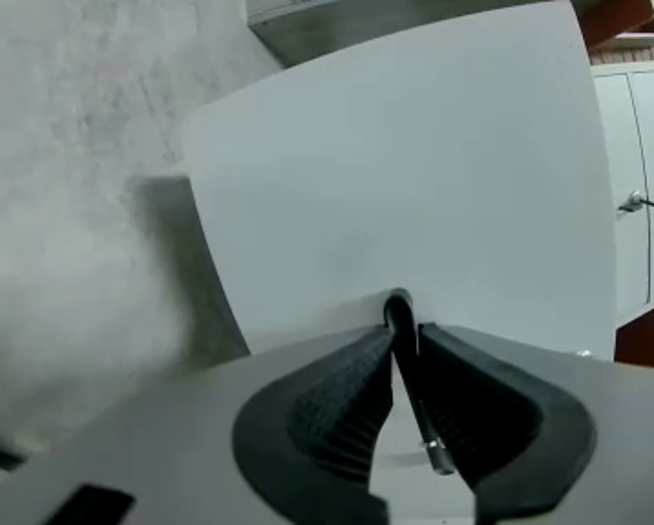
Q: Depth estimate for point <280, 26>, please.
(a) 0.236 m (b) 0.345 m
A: b
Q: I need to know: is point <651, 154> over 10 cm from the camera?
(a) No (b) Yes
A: b
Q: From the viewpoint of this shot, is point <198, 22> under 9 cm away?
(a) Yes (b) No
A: b
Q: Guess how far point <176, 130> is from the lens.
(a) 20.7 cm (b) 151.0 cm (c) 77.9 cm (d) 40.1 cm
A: a
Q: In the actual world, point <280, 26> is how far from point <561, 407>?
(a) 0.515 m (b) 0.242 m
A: a
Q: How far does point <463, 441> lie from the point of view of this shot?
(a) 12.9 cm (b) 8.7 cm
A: b
